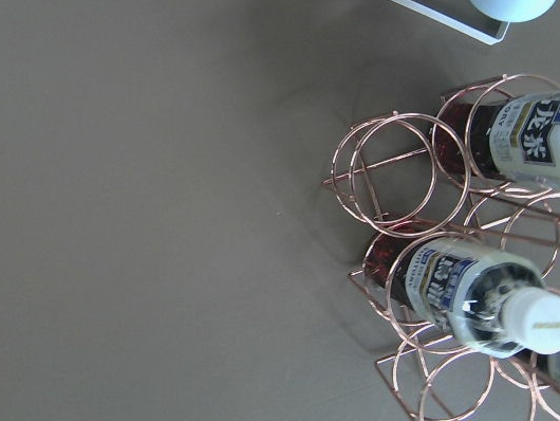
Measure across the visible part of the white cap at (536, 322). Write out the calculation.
Real size ≈ 3.3 cm
Endpoints: (525, 346), (551, 293)
Size in the image = √((551 − 525)² + (346 − 293)²) = 59 px
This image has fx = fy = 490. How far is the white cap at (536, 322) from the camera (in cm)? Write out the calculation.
Distance from the camera = focal length × real size ÷ size in the image = 490 × 3.3 ÷ 59 = 27.4 cm
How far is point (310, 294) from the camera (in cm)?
44.8
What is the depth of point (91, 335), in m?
0.433
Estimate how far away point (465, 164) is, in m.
0.400
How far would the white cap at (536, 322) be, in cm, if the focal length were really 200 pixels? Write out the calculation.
Distance from the camera = focal length × real size ÷ size in the image = 200 × 3.3 ÷ 59 = 11.2 cm
